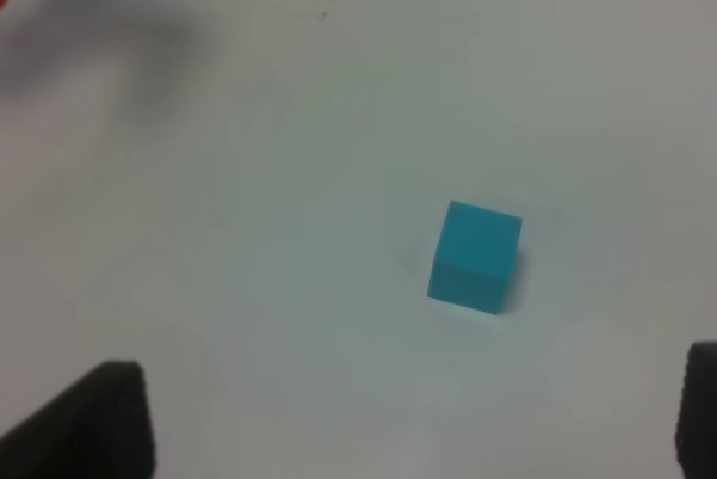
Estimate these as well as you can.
(1) What is the fingertip distance to the cyan cube at (476, 257), in centimetres?
Solution: About 26 cm
